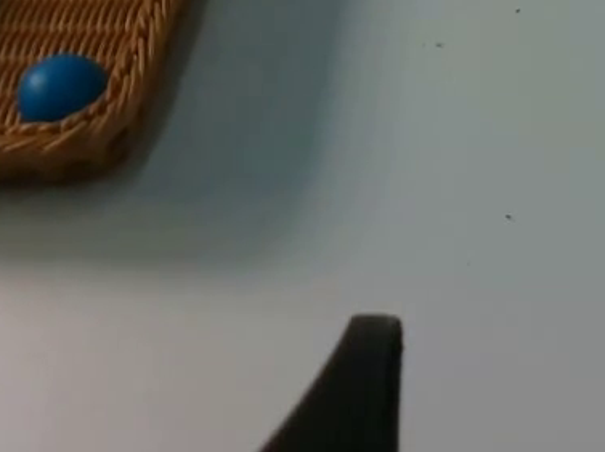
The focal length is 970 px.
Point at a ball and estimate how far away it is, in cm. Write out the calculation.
Pixel: (61, 88)
Endpoints: (18, 106), (99, 65)
Span in the image = √((99 − 18)² + (106 − 65)²) = 91 px
True span ≈ 4.3 cm
Depth = focal length × true span / span in the image = 970 × 4.3 / 91 = 45.8 cm
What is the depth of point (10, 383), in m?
0.42
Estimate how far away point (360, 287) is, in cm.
43.6
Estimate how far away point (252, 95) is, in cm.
51.7
